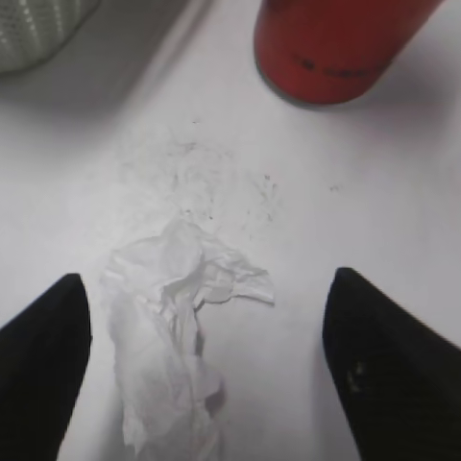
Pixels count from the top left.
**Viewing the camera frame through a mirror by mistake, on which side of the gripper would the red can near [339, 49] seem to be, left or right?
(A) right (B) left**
B

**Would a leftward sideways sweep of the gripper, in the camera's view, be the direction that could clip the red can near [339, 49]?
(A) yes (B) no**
B

